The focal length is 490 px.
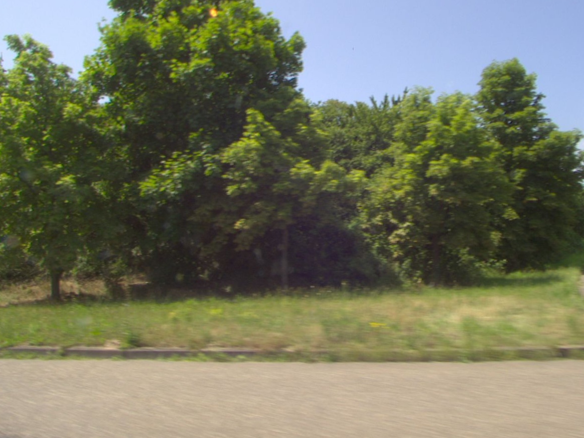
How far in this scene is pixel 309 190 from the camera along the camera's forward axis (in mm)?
14089

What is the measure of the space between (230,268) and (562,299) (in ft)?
37.6

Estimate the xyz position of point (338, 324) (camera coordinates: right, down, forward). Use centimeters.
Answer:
(76, 164, 779)

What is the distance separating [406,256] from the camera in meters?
22.8

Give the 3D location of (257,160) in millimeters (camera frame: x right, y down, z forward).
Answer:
(-934, -1545, 13860)

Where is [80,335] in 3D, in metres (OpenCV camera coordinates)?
(-3.27, 1.75, 7.80)

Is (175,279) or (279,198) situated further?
(175,279)

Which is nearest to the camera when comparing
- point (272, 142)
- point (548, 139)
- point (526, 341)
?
point (526, 341)

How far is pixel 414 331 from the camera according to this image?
24.0 ft

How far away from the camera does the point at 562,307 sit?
11.5 m

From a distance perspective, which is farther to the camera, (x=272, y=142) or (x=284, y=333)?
(x=272, y=142)

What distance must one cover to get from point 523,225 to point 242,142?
1557 centimetres

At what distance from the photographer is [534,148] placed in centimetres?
2320

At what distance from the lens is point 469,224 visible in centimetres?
1787

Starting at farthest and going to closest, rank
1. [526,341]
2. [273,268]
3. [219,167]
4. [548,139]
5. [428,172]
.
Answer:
1. [548,139]
2. [273,268]
3. [428,172]
4. [219,167]
5. [526,341]

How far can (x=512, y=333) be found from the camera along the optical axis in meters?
7.37

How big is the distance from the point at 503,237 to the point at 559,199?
3552 millimetres

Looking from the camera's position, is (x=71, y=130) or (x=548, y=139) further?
(x=548, y=139)

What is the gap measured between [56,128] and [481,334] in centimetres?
1374

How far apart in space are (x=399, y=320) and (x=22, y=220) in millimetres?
11468

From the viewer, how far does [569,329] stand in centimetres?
752

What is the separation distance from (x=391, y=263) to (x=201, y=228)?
7.97 metres

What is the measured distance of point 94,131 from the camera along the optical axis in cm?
1596
